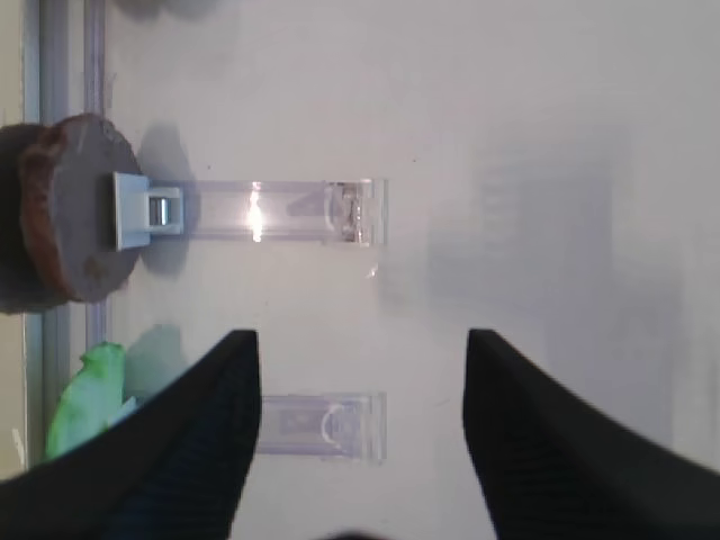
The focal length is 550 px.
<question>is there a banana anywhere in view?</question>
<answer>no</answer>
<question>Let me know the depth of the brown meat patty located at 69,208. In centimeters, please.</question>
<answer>24.6</answer>
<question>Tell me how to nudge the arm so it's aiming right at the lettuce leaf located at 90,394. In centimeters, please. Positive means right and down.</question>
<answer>(-12.9, 9.2)</answer>
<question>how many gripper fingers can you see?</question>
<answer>two</answer>
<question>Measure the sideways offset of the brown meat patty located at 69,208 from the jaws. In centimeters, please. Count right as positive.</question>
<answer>-12.9</answer>
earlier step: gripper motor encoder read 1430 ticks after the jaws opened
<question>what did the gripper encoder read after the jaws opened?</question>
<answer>it read 1430 ticks.</answer>
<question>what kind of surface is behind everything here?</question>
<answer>it's a plain, pale white-grey surface with some soft shadows on it.</answer>
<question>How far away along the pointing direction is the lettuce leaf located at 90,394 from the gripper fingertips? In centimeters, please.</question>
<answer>11.8</answer>
